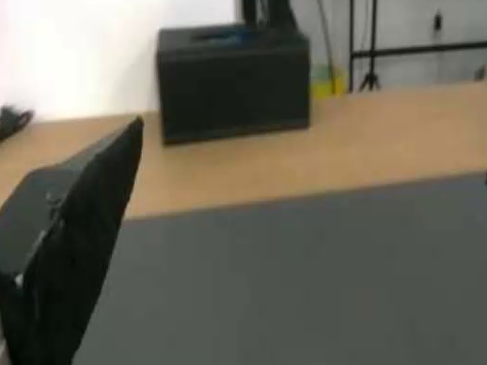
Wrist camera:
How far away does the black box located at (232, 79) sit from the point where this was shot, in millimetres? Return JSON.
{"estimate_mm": 583}
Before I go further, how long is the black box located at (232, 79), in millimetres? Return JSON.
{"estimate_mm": 193}
